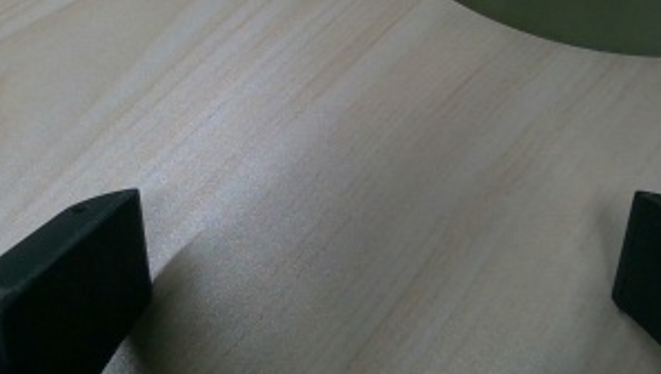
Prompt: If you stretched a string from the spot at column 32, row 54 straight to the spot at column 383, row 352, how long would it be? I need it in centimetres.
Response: ~11.4 cm

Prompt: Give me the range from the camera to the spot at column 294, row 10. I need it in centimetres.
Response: That's 13.0 cm.

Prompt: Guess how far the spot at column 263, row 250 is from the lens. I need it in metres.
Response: Maybe 0.101 m.

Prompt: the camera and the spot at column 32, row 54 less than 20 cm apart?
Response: yes

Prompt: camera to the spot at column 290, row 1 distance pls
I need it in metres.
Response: Approximately 0.131 m.

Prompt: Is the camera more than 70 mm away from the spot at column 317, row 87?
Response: yes

